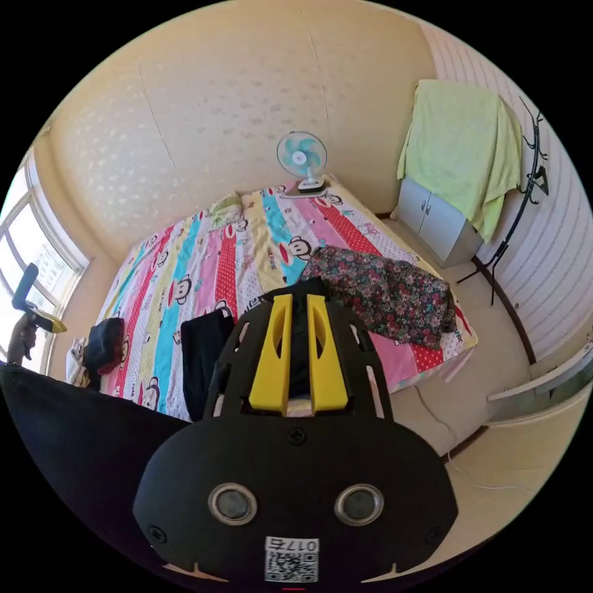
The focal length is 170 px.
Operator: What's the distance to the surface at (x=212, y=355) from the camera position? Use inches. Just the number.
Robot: 15.7
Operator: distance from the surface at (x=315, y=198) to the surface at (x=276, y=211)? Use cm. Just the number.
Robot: 25.4
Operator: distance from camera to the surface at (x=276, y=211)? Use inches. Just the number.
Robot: 36.2
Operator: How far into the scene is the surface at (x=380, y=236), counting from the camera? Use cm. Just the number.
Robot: 63.7
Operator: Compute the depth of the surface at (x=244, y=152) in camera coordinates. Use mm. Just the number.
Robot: 885
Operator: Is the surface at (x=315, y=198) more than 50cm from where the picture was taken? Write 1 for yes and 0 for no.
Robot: 1
